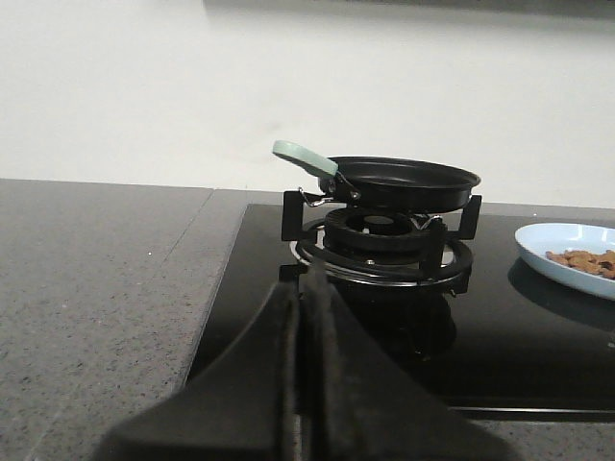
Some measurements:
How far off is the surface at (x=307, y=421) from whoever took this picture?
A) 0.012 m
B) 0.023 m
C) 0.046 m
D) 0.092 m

D

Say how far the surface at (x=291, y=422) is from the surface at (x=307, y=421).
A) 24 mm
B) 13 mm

B

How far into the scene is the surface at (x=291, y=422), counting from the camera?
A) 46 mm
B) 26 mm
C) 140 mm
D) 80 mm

D

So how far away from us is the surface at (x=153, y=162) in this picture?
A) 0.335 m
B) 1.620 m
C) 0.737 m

C

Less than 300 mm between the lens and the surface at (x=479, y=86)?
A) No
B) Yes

A

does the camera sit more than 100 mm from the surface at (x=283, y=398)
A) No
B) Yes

A

